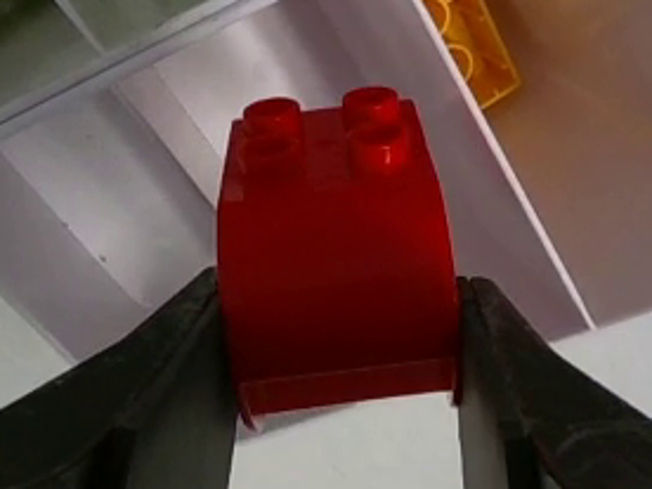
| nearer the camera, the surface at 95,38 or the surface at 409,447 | The surface at 95,38. |
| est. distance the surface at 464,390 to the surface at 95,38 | 3.4 inches. |
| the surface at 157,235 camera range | 10.9 inches. |
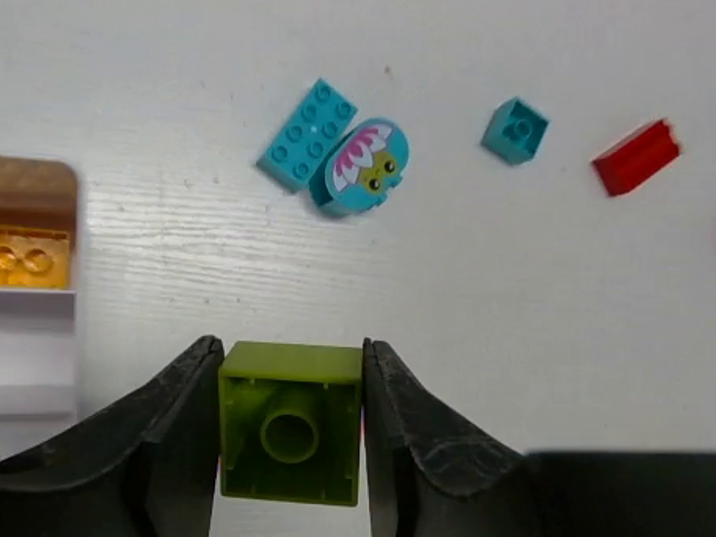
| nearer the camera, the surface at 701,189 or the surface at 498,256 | The surface at 498,256. |
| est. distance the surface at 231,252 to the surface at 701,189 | 15.3 inches. |
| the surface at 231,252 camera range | 14.7 inches. |
